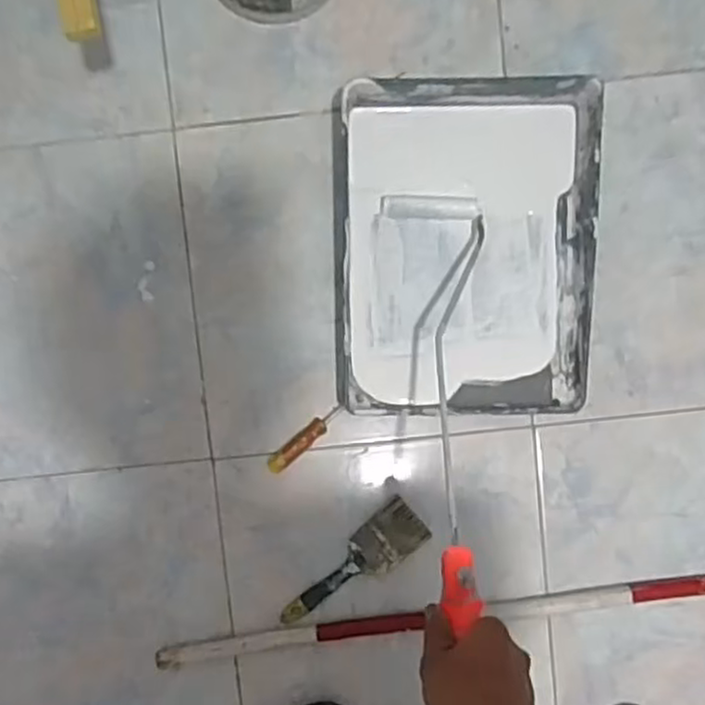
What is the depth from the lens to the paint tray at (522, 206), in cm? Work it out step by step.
Edge pixels: (466, 77), (466, 414)
Actual size parallel to the image plane ≈ 38.5 cm
Size in the image = 414 - 77 = 337 px
Focal length ≈ 720 px
Depth = focal length * actual size / size in the image = 720 * 38.5 / 337 = 82.3 cm
